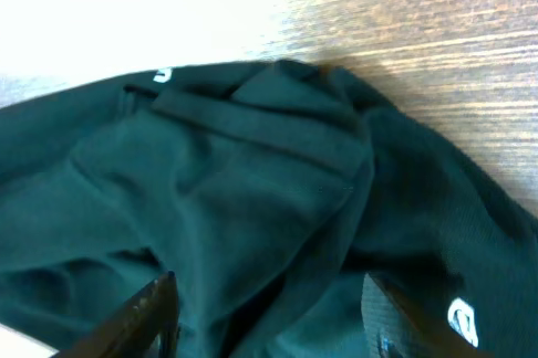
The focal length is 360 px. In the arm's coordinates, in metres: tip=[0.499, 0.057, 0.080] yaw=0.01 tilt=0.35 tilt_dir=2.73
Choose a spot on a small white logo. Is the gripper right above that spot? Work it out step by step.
Small white logo: at (163, 76)
Spot straight below the gripper: (319, 213)
Error right in the image ≈ -0.090 m
Error up in the image ≈ 0.048 m
Image right, in the arm's axes = (cos(yaw), sin(yaw)) = (cos(0.01), sin(0.01)) = (1.000, 0.010)
Image up, in the arm's axes = (-sin(yaw), cos(yaw)) = (-0.010, 1.000)
Move = error right * image right + error up * image up = -0.090 * (1.000, 0.010) + 0.048 * (-0.010, 1.000) = (-0.090, 0.047) m
New position = tip + move = (0.499, 0.057) + (-0.090, 0.047) = (0.409, 0.104) m
Distance to move = sqrt((-0.090)^2 + 0.047^2) = 0.102 m
Lined up (within 0.02 m)? 0.102 >= 0.02, so no
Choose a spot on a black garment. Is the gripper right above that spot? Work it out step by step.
Black garment: at (244, 176)
Spot straight below the gripper: (319, 213)
Error right in the image ≈ -0.033 m
Error up in the image ≈ 0.010 m
Image right, in the arm's axes = (cos(yaw), sin(yaw)) = (cos(0.01), sin(0.01)) = (1.000, 0.010)
Image up, in the arm's axes = (-sin(yaw), cos(yaw)) = (-0.010, 1.000)
Move = error right * image right + error up * image up = -0.033 * (1.000, 0.010) + 0.010 * (-0.010, 1.000) = (-0.033, 0.010) m
New position = tip + move = (0.499, 0.057) + (-0.033, 0.010) = (0.466, 0.067) m
Distance to move = sqrt((-0.033)^2 + 0.010^2) = 0.034 m
Lined up (within 0.02 m)? 0.034 >= 0.02, so no
